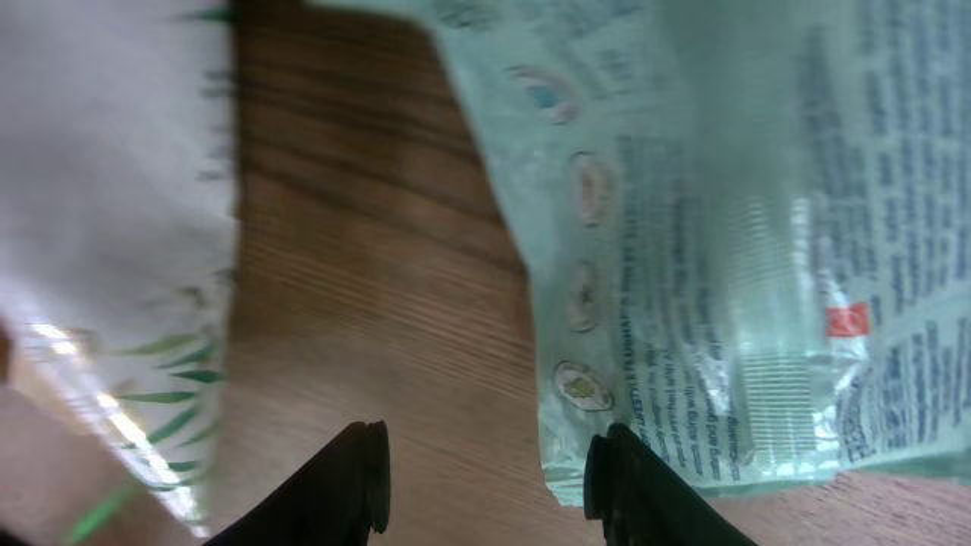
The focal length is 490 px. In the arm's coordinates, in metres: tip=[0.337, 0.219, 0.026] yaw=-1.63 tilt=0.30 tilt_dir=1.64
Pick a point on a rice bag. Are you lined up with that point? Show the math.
Rice bag: at (119, 187)
Where the gripper would land: (522, 349)
Gap right in the picture: about -0.078 m
Gap up in the picture: about 0.044 m
Picture right, in the arm's axes = (cos(yaw), sin(yaw)) = (cos(-1.63), sin(-1.63)) = (-0.059, -0.998)
Picture up, in the arm's axes = (-sin(yaw), cos(yaw)) = (0.998, -0.059)
Move = gap right * picture right + gap up * picture up = -0.078 * (-0.059, -0.998) + 0.044 * (0.998, -0.059) = (0.049, 0.075) m
Goal = tip + move = (0.337, 0.219) + (0.049, 0.075) = (0.386, 0.294) m
Length of the move = sqrt(0.049^2 + 0.075^2) = 0.090 m
Lined up (within 0.02 m)? 0.090 >= 0.02, so no
